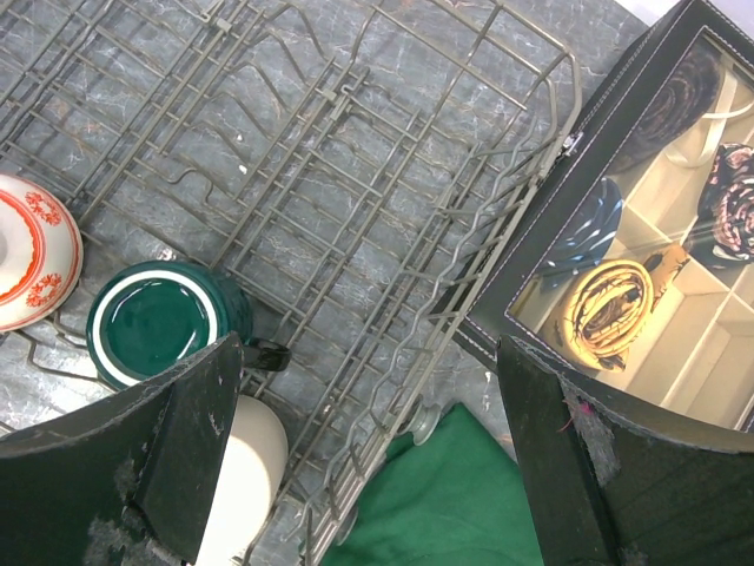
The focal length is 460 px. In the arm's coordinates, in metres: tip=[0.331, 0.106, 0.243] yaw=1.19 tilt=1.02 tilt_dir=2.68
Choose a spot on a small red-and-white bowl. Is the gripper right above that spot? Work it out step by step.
Small red-and-white bowl: at (40, 236)
Spot straight below the gripper: (332, 350)
Error right in the image: about -0.199 m
Error up in the image: about 0.077 m
Image right, in the arm's axes = (cos(yaw), sin(yaw)) = (cos(1.19), sin(1.19)) = (0.372, 0.928)
Image up, in the arm's axes = (-sin(yaw), cos(yaw)) = (-0.928, 0.372)
Move = error right * image right + error up * image up = -0.199 * (0.372, 0.928) + 0.077 * (-0.928, 0.372) = (-0.145, -0.156) m
Target = tip + move = (0.331, 0.106) + (-0.145, -0.156) = (0.186, -0.050) m
Length of the move = sqrt((-0.145)^2 + (-0.156)^2) = 0.213 m
Lined up (within 0.02 m)? 0.213 >= 0.02, so no
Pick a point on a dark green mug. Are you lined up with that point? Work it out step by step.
Dark green mug: at (158, 311)
Spot straight below the gripper: (332, 350)
Error right in the image: about -0.106 m
Error up in the image: about 0.022 m
Image right, in the arm's axes = (cos(yaw), sin(yaw)) = (cos(1.19), sin(1.19)) = (0.372, 0.928)
Image up, in the arm's axes = (-sin(yaw), cos(yaw)) = (-0.928, 0.372)
Move = error right * image right + error up * image up = -0.106 * (0.372, 0.928) + 0.022 * (-0.928, 0.372) = (-0.060, -0.090) m
Target = tip + move = (0.331, 0.106) + (-0.060, -0.090) = (0.271, 0.016) m
Length of the move = sqrt((-0.060)^2 + (-0.090)^2) = 0.108 m
Lined up (within 0.02 m)? 0.108 >= 0.02, so no
